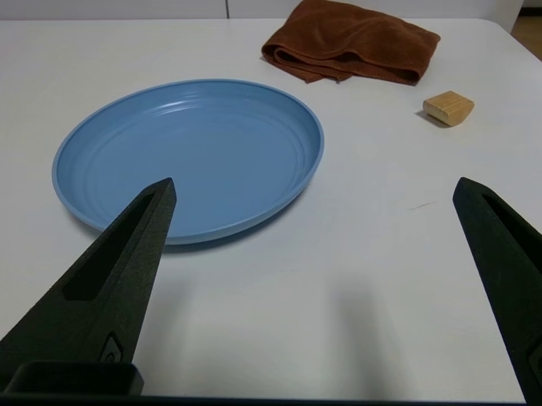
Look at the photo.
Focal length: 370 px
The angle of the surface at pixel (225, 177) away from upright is 88°.
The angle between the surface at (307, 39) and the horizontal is 28°.
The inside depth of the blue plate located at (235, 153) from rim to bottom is 1 inch.
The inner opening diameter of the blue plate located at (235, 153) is 8 inches.
